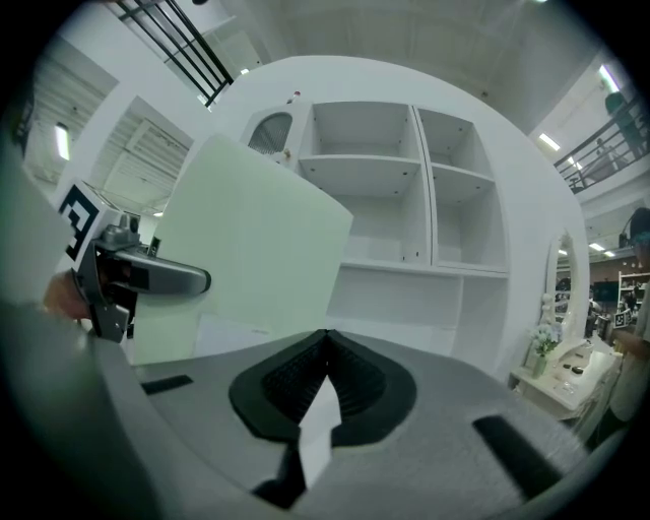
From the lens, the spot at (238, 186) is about 14.9 cm away.
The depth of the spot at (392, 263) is 37.2 cm.
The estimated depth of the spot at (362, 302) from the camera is 61.4 cm.
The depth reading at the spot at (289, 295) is 17.8 cm.
